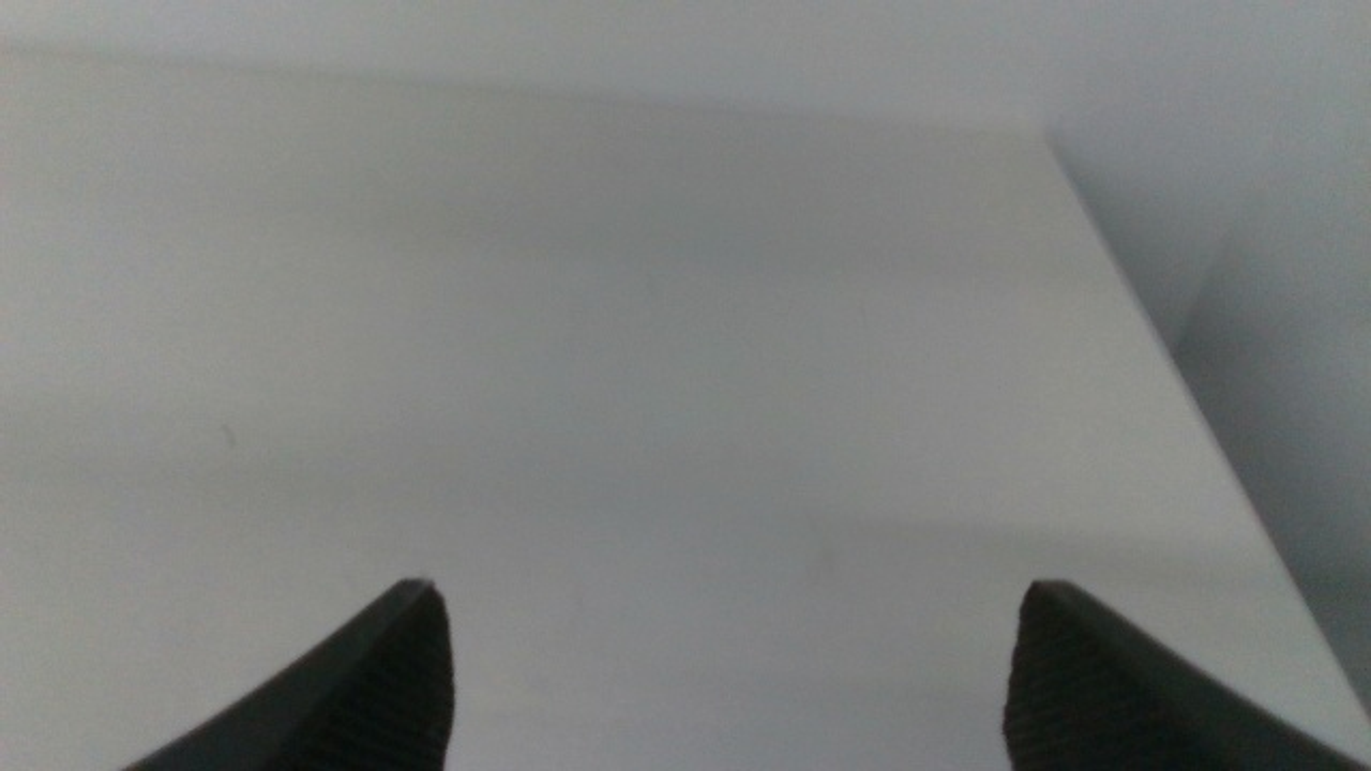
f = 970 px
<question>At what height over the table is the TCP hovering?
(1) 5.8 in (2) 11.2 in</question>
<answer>(1)</answer>
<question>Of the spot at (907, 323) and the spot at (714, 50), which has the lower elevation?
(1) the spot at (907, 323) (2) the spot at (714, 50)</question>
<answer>(1)</answer>
